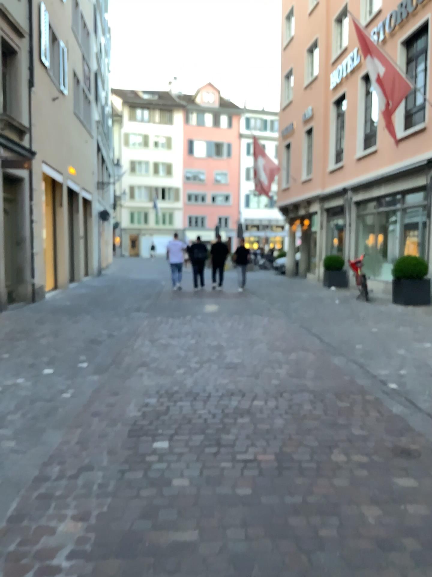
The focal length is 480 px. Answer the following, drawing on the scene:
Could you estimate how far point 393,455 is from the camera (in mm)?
2977

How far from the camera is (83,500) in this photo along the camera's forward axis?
2.47 metres

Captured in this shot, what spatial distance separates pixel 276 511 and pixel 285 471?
44 centimetres

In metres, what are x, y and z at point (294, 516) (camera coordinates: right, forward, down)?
(0.38, 2.30, 1.11)

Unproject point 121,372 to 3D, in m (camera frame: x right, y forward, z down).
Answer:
(-0.96, 4.97, 0.92)

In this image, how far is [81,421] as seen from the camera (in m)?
3.62

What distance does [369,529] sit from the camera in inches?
86.3

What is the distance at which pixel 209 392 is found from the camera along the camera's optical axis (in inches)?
168

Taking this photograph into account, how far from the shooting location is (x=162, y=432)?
3354mm

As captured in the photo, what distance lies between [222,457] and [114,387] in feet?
5.85

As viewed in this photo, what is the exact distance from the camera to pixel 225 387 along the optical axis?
174 inches

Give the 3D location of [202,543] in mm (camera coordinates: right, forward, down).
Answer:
(-54, 2090, 1123)

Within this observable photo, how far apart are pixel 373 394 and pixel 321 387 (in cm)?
45

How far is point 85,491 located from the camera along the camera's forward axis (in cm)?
257

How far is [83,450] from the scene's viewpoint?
10.2 feet
